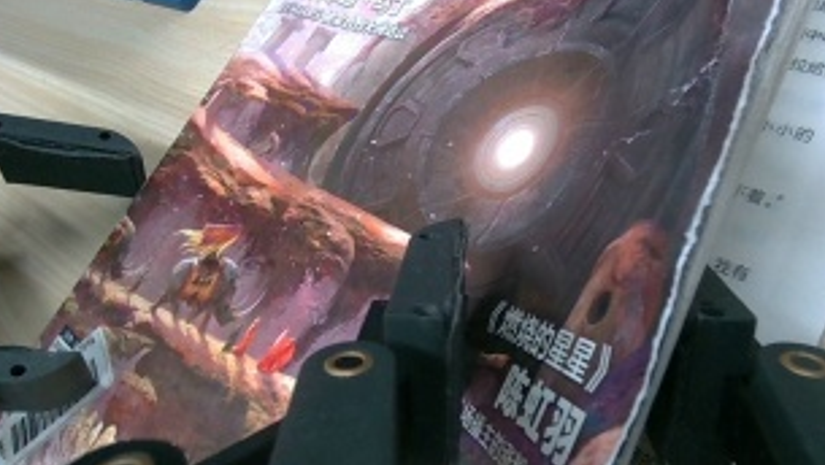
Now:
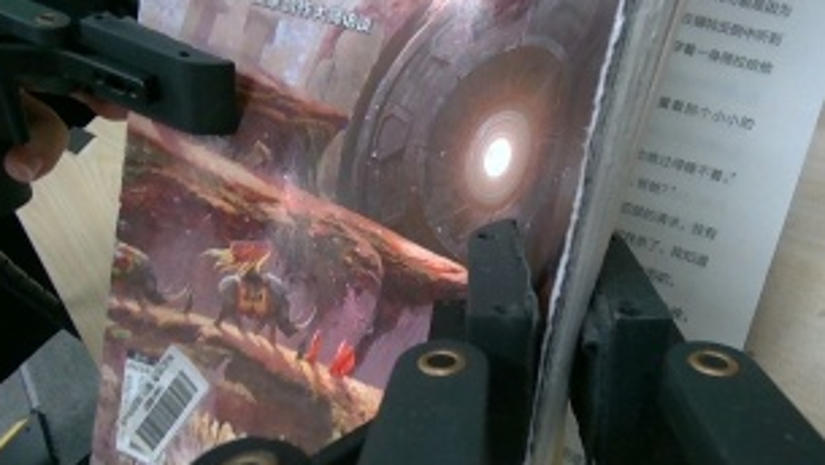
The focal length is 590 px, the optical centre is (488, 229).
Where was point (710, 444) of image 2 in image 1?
on the gripper
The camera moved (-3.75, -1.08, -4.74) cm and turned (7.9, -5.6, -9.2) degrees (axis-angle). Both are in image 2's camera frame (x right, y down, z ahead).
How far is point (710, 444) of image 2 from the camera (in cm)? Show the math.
Match in image 1: it moves with the camera, so can't triangulate
Depth by eye ~ 5.7 cm
